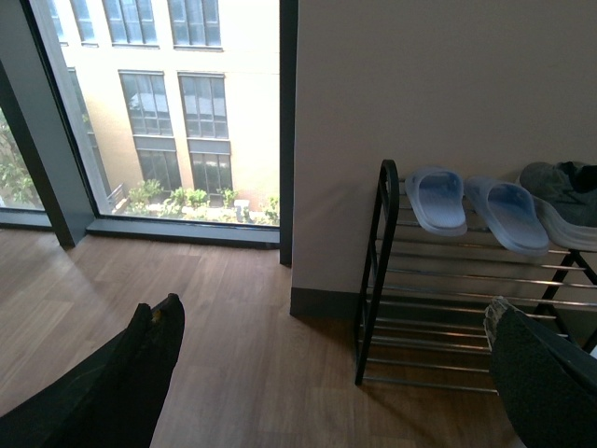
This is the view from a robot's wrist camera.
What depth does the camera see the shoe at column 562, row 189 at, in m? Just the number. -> 0.643
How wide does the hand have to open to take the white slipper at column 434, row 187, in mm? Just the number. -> 92
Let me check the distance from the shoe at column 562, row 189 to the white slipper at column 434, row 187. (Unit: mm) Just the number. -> 213
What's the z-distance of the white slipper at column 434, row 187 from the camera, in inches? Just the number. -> 27.6
